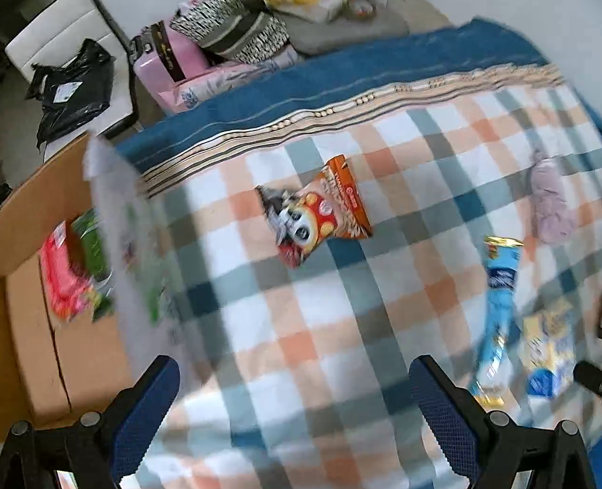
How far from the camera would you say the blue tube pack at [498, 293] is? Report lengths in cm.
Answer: The depth of the blue tube pack at [498, 293] is 24.0 cm.
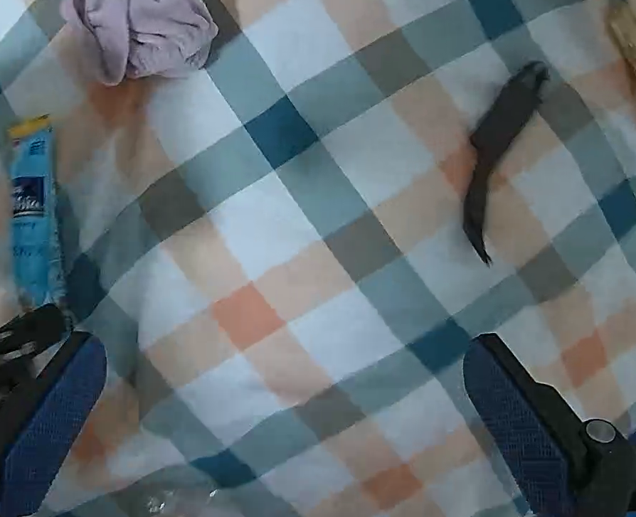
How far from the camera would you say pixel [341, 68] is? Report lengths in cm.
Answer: The depth of pixel [341, 68] is 20.5 cm.
